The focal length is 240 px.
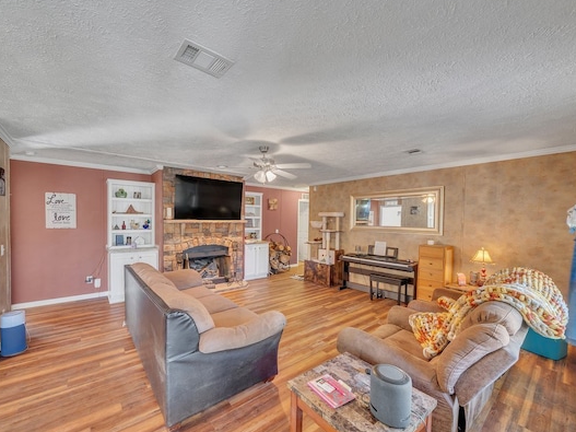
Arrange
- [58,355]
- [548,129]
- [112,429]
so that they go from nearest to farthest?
[112,429] → [58,355] → [548,129]

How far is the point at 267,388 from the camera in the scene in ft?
7.09

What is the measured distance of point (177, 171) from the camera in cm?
461

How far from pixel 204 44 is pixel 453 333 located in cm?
257

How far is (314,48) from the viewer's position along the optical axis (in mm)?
1423

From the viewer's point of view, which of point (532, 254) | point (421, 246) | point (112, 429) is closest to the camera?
point (112, 429)

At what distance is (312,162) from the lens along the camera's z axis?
14.0 feet

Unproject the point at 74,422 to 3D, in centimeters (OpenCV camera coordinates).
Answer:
(-157, 152, 163)

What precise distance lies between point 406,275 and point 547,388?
8.04ft

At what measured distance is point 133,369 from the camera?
2.28 metres

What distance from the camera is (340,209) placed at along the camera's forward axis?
6044mm

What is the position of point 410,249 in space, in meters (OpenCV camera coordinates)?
(2.28, 0.65, 4.92)

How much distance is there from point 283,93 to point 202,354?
2067 millimetres

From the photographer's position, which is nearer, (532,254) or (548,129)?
(548,129)

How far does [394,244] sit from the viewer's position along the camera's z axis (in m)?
5.15

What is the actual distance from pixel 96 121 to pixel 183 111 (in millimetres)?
1046

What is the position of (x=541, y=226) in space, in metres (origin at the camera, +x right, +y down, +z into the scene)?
(3.37, 0.15, 3.65)

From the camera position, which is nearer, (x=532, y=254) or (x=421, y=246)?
(x=532, y=254)

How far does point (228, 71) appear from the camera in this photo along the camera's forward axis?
1588 millimetres

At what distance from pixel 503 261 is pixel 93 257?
6752mm

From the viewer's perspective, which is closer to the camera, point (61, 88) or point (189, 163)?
point (61, 88)

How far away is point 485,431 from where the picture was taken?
1914 mm

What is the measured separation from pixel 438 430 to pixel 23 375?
11.4 feet
